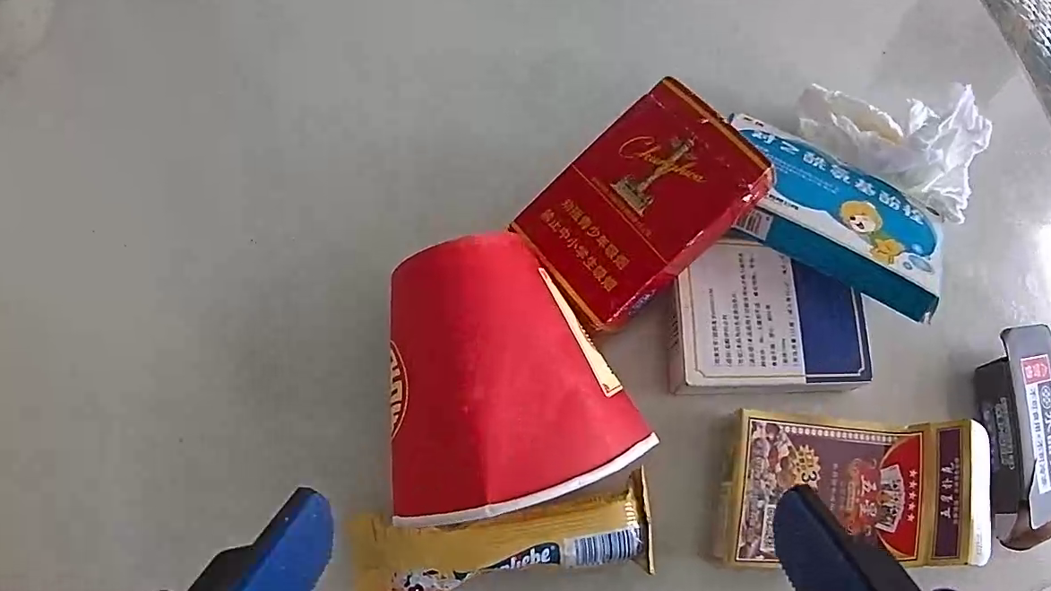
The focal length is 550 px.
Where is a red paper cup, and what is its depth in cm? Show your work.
Position in the image: (510, 413)
Endpoints: (457, 239), (532, 505)
Apparent size = sqrt((532 - 457)**2 + (505 - 239)**2) = 276 px
Real size ~ 8.5 cm
Distance from the camera = focal length * real size / apparent size = 550 * 8.5 / 276 = 16.9 cm
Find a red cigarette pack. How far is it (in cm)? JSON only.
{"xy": [669, 178], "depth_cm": 18.5}
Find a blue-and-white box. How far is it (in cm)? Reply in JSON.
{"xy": [838, 219], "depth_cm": 19.0}
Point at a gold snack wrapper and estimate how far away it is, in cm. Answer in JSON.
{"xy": [405, 568], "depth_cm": 16.9}
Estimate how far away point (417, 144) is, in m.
0.24
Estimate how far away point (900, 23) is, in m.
0.29
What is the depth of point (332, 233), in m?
0.23
